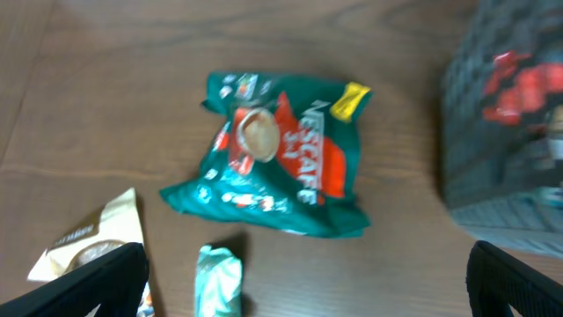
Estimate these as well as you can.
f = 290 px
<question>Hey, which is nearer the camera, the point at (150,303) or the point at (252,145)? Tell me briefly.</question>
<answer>The point at (252,145), by the look of it.</answer>
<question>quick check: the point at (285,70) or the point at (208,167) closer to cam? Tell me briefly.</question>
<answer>The point at (208,167) is closer to the camera.</answer>
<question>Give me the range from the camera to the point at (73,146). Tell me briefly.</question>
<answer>Maybe 454 mm.</answer>
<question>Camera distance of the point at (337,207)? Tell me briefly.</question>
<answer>Roughly 337 mm from the viewpoint.</answer>
